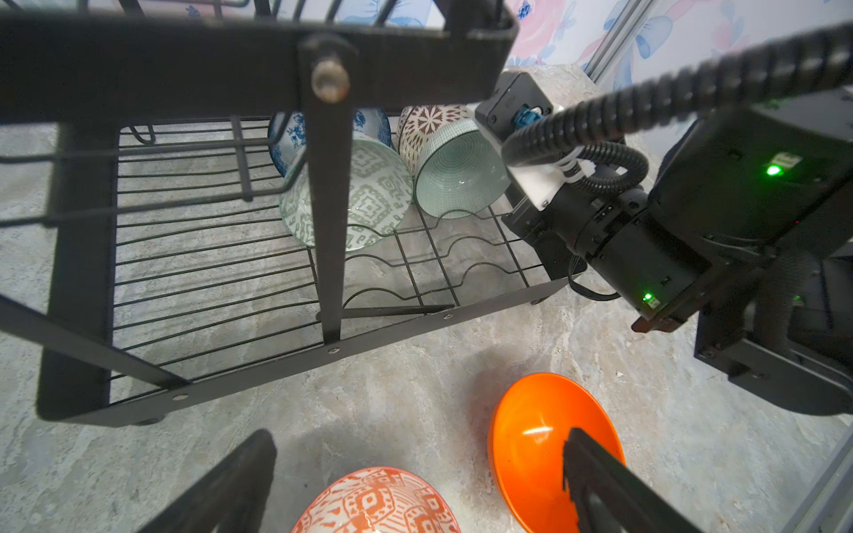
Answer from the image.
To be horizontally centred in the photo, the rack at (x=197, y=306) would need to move right.
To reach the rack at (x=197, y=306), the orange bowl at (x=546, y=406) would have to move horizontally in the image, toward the left.
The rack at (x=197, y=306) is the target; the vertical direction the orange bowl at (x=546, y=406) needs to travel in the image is up.
